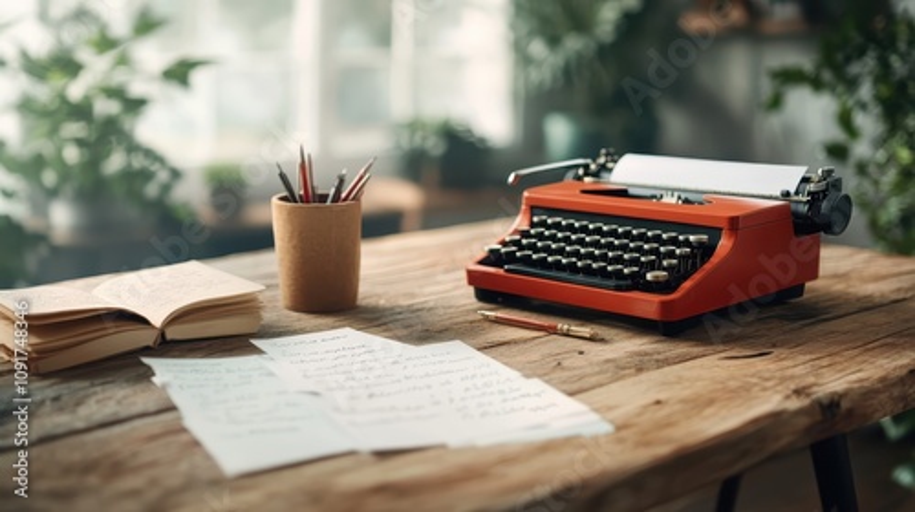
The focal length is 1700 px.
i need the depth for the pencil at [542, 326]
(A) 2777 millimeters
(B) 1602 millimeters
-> B
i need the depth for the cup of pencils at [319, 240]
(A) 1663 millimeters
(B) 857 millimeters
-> A
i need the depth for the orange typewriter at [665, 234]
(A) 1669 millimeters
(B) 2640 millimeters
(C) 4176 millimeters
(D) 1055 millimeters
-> A
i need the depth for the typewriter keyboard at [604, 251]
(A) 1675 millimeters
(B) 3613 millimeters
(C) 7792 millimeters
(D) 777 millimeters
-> A
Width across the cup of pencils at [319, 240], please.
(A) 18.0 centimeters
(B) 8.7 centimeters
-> B
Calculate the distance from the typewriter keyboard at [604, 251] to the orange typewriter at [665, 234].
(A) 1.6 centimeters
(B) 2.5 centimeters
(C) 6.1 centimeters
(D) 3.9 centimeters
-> C
